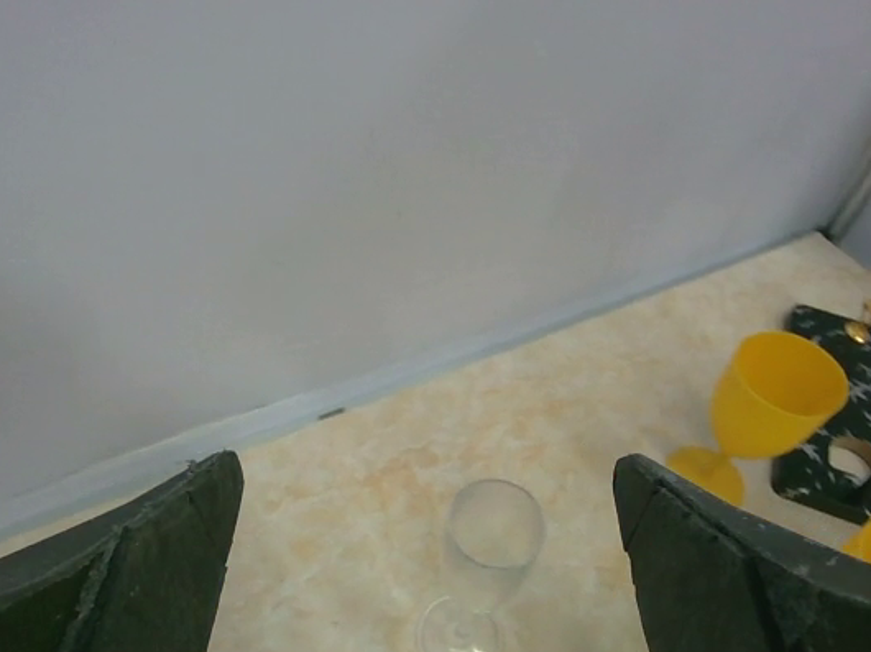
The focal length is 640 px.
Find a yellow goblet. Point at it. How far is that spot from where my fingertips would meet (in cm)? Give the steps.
Where the fingertips would meet: at (428, 471), depth ≈ 14.9 cm
Yellow goblet: at (783, 386), depth ≈ 51.3 cm
Ahead = object depth − fingertip depth = 51.3 − 14.9 = 36.4 cm
Right of the fingertips ≈ 28.8 cm
Down from the fingertips ≈ -2.1 cm
Distance = √(ahead² + right² + down²) = √(36.4² + 28.8² + (-2.1)²) = 46.5 cm
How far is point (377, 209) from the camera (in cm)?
51.7
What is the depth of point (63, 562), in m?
0.086
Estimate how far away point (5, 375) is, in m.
0.467
